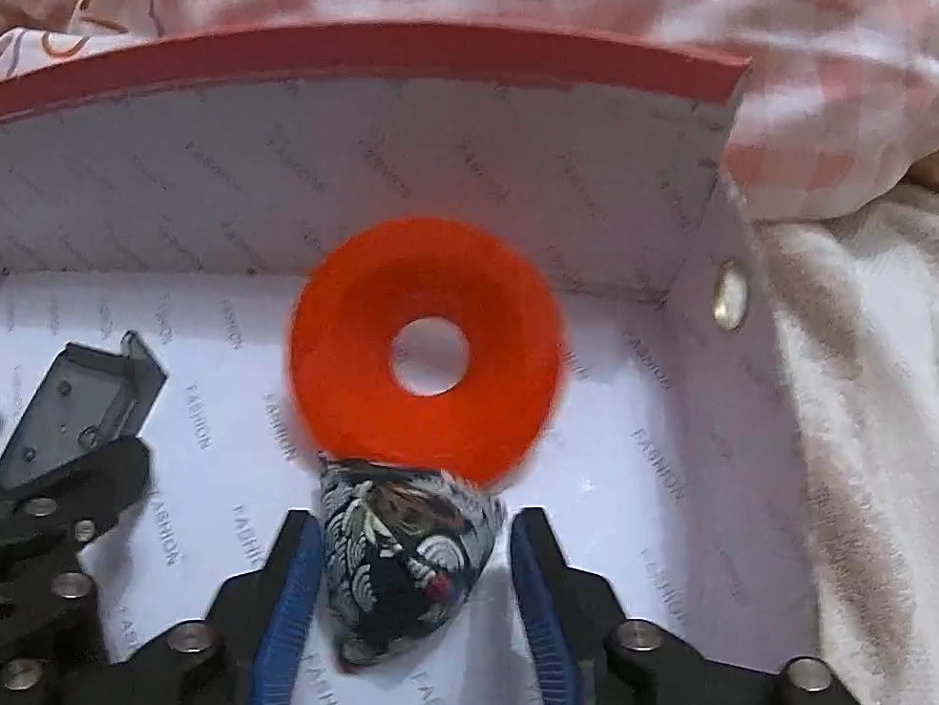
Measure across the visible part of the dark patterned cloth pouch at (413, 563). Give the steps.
Physical span ≈ 3.3 cm
Endpoints: (324, 563), (487, 563)
Span in pixels = 487 - 324 = 163 px
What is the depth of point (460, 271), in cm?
14.3
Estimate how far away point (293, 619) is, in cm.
9.3
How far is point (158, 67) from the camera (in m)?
0.131
